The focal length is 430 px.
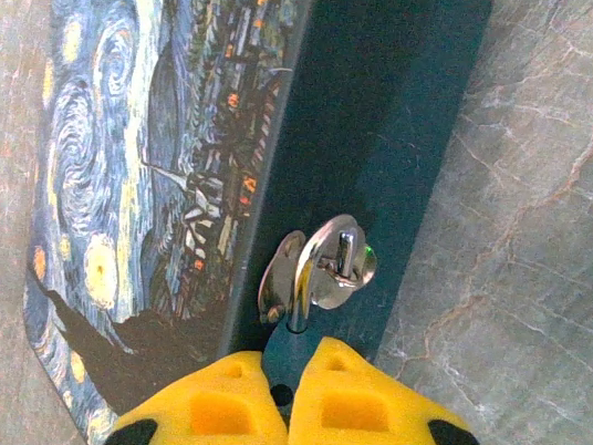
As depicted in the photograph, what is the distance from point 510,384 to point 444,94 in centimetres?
9.6

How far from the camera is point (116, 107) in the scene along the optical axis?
12.0 centimetres

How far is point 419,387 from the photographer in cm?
16.1

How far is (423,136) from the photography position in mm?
121

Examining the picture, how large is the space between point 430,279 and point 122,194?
0.349 ft

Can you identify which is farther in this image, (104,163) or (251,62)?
(104,163)

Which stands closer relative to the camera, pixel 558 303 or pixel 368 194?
pixel 368 194

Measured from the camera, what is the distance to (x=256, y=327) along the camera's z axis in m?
0.095

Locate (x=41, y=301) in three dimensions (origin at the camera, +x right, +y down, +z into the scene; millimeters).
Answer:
(-100, 31, 168)

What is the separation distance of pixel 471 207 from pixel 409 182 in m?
0.032

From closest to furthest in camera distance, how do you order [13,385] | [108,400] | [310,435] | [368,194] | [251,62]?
1. [310,435]
2. [251,62]
3. [368,194]
4. [108,400]
5. [13,385]

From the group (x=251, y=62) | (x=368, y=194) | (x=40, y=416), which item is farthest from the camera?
(x=40, y=416)

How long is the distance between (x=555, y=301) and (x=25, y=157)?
366 millimetres

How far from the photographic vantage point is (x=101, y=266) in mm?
127

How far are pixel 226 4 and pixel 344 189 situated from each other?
0.155 feet

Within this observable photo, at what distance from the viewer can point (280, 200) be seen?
8.7 centimetres

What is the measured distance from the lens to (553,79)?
127 millimetres

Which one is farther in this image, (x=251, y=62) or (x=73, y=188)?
(x=73, y=188)

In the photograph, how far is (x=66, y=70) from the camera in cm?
14.3

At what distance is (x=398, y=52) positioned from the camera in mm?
97

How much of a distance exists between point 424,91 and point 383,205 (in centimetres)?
3.2

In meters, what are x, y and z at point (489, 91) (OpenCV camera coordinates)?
(0.062, -0.042, 0.138)

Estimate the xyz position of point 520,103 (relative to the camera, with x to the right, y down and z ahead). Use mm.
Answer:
(70, -37, 133)
